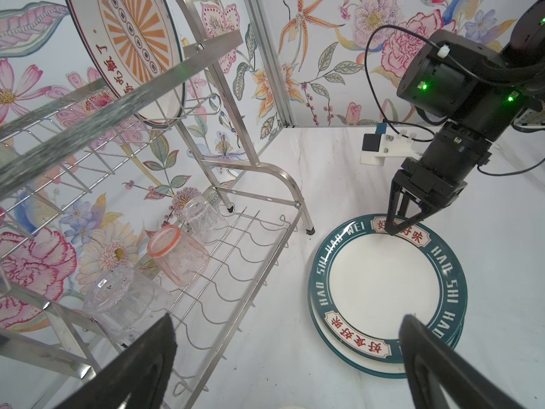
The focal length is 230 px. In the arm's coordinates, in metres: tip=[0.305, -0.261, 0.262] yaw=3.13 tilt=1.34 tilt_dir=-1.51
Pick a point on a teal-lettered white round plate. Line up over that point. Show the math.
Teal-lettered white round plate: at (380, 277)
Spot straight below the gripper: below the picture
Error right in the picture: about 0.076 m
Error up in the picture: about 0.153 m
Picture right, in the arm's axes = (cos(yaw), sin(yaw)) = (cos(3.13), sin(3.13)) = (-1.000, 0.012)
Picture up, in the arm's axes = (-sin(yaw), cos(yaw)) = (-0.012, -1.000)
Move = error right * picture right + error up * picture up = 0.076 * (-1.000, 0.012) + 0.153 * (-0.012, -1.000) = (-0.078, -0.152) m
Goal = tip + move = (0.305, -0.261) + (-0.078, -0.152) = (0.227, -0.413) m
Length of the move = sqrt((-0.078)^2 + (-0.152)^2) = 0.171 m
Lined up to begin with (within 0.02 m)? 0.171 >= 0.02, so no
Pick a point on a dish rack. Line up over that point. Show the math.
Dish rack: at (217, 314)
Spot straight below the gripper: below the picture
Error right in the picture: about -0.202 m
Error up in the picture: about 0.144 m
Picture right, in the arm's axes = (cos(yaw), sin(yaw)) = (cos(3.13), sin(3.13)) = (-1.000, 0.012)
Picture up, in the arm's axes = (-sin(yaw), cos(yaw)) = (-0.012, -1.000)
Move = error right * picture right + error up * picture up = -0.202 * (-1.000, 0.012) + 0.144 * (-0.012, -1.000) = (0.200, -0.146) m
Goal = tip + move = (0.305, -0.261) + (0.200, -0.146) = (0.505, -0.407) m
Length of the move = sqrt(0.200^2 + (-0.146)^2) = 0.248 m
Lined up to begin with (within 0.02 m)? 0.248 >= 0.02, so no
